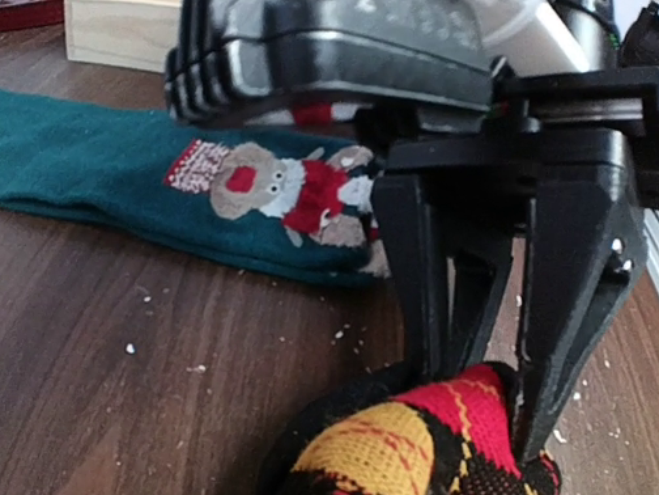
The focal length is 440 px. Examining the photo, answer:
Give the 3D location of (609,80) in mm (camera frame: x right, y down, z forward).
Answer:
(65, -41, 85)

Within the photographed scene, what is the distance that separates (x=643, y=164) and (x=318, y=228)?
0.126 metres

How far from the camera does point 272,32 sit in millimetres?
50

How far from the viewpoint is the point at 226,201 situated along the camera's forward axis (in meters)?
0.182

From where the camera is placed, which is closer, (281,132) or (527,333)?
(527,333)

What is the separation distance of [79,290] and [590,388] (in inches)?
8.46

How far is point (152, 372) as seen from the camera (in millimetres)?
134

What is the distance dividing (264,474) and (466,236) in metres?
0.094

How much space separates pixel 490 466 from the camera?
0.298 feet

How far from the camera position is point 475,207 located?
0.136 meters

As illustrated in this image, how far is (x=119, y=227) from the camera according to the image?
168 mm

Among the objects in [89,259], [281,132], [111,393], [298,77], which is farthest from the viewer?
[281,132]

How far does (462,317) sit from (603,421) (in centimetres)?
8.6

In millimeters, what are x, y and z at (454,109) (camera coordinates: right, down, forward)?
(21, -24, 70)

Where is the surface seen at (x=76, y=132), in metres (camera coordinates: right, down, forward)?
(-0.129, -0.059, 0.195)

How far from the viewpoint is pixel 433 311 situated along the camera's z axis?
4.81 inches

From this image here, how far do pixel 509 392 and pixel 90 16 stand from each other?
32.2 centimetres

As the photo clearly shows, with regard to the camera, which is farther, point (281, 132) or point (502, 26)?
point (281, 132)

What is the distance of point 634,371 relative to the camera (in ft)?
0.572

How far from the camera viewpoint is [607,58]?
0.362 feet

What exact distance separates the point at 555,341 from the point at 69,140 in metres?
0.221

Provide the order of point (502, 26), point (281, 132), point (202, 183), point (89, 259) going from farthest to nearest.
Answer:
point (281, 132) > point (202, 183) > point (89, 259) > point (502, 26)

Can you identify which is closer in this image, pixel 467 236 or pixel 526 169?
pixel 526 169
